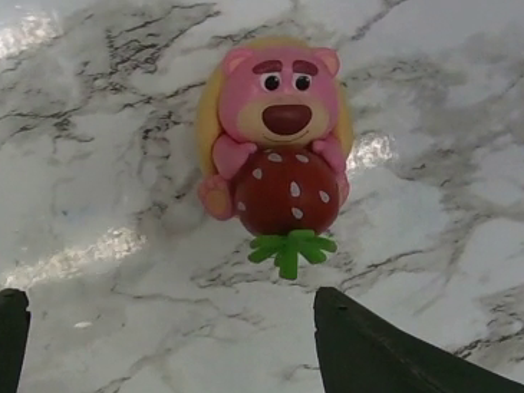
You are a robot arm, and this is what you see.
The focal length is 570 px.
- the strawberry bear at [277, 147] depth from viewpoint: 17.0 centimeters
- required lateral move for the strawberry bear at [277, 147]: Right
